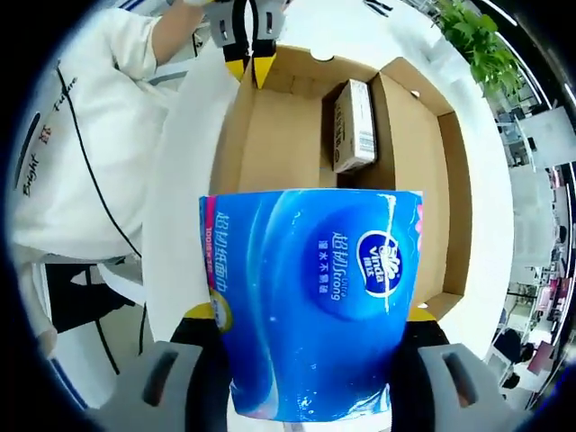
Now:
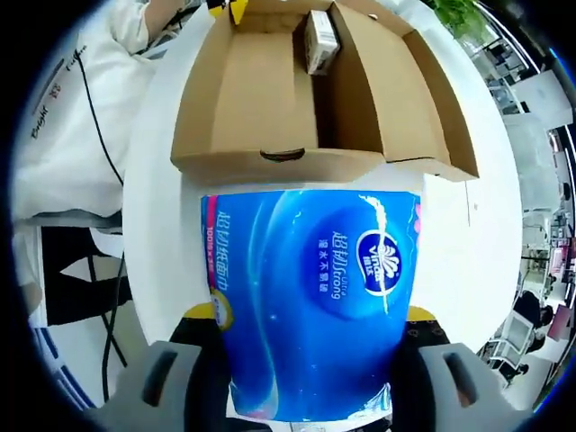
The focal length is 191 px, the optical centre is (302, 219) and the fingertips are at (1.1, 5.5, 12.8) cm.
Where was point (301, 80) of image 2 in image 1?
[326, 175]
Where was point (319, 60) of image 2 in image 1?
[349, 166]
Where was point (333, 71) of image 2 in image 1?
[361, 174]
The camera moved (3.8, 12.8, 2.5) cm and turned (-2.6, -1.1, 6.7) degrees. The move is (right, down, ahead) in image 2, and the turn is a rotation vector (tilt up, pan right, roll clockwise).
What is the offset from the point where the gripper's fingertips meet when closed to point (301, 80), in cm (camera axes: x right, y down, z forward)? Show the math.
Same point in image 1: (326, 175)
Lens distortion: too large to triangulate
Estimated depth ~ 21.2 cm
Right of the camera ~ -0.3 cm
Down from the camera ~ -19.2 cm
From the fingertips = (right, down, depth) - fingertips = (-0.3, -19.2, 21.2) - (1.1, 5.5, 12.8) = (-1.4, -24.7, 8.4) cm
Is that point where the fingertips would close? no
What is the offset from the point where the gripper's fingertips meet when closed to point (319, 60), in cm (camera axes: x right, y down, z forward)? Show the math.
Same point in image 1: (349, 166)
Lens distortion: too large to triangulate
Estimated depth ~ 18.4 cm
Right of the camera ~ 2.1 cm
Down from the camera ~ -20.8 cm
From the fingertips = (right, down, depth) - fingertips = (2.1, -20.8, 18.4) - (1.1, 5.5, 12.8) = (1.0, -26.3, 5.6) cm
Is that point where the fingertips would close? no
